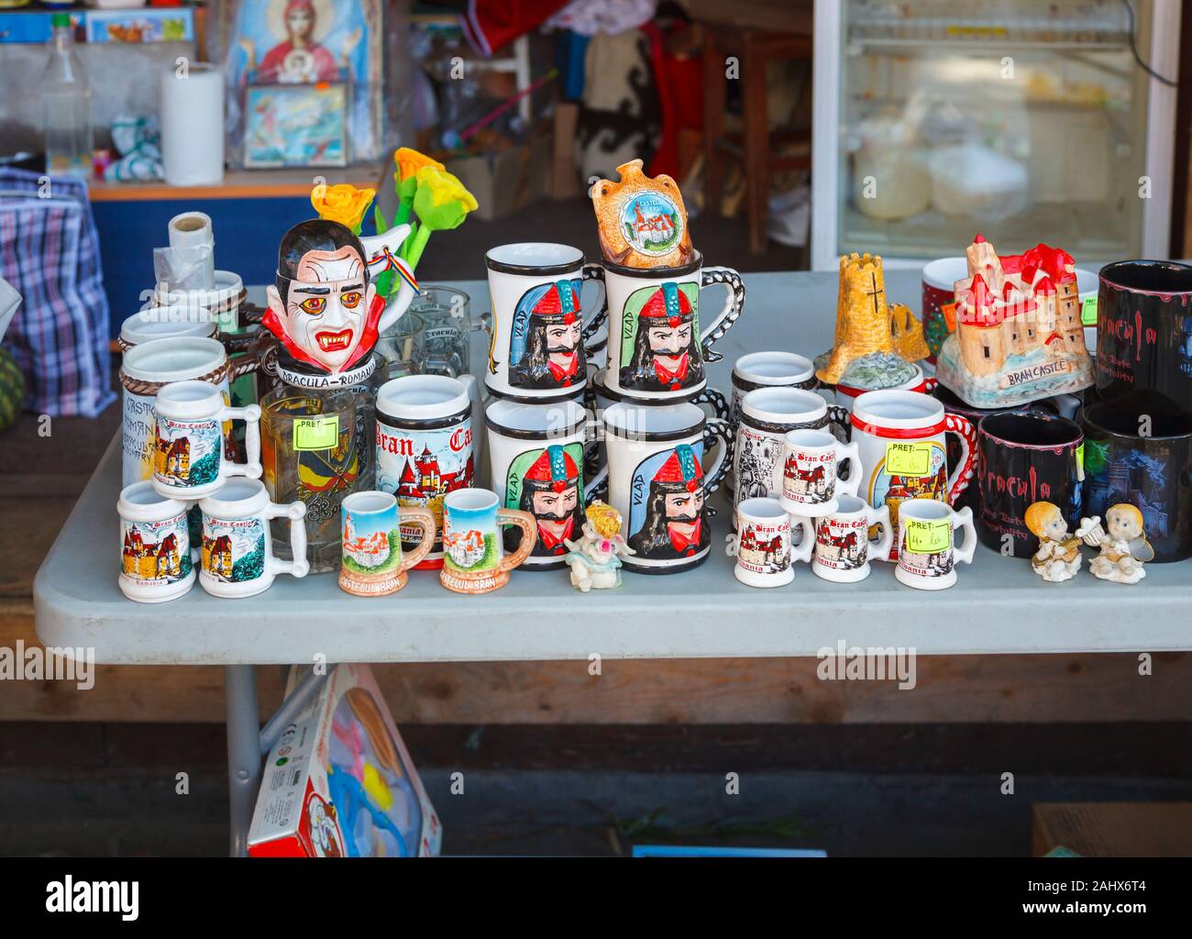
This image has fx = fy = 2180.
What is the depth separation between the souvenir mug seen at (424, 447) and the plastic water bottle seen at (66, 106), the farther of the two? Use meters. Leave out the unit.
1.69
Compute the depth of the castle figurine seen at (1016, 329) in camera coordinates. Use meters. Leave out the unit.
1.84
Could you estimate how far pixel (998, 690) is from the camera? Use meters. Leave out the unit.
2.63
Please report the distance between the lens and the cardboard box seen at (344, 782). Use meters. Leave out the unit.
2.02
